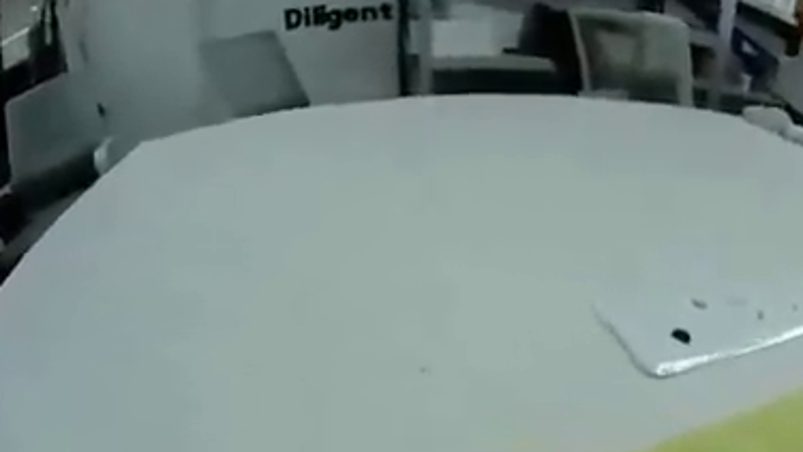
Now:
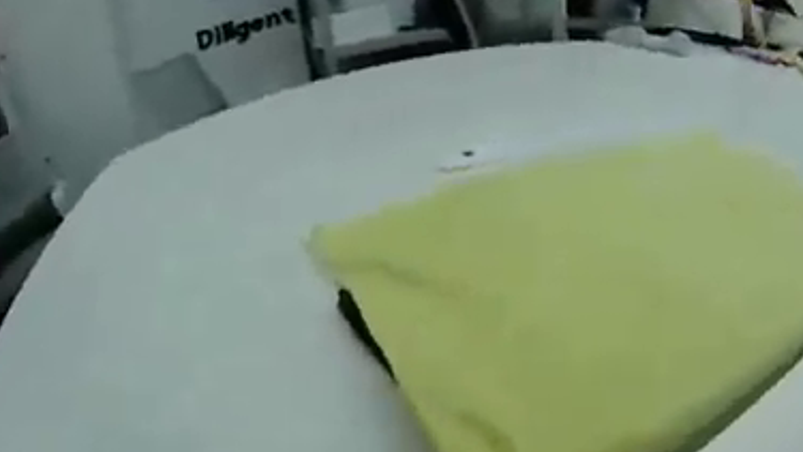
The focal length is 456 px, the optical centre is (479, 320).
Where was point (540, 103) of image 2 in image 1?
[732, 224]
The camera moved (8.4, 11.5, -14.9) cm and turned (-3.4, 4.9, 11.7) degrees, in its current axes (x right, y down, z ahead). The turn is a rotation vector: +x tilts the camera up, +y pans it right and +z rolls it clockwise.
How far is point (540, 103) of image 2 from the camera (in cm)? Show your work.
Match in image 1: (732, 224)
Lens distortion: too large to triangulate
Depth by eye ~ 48.0 cm
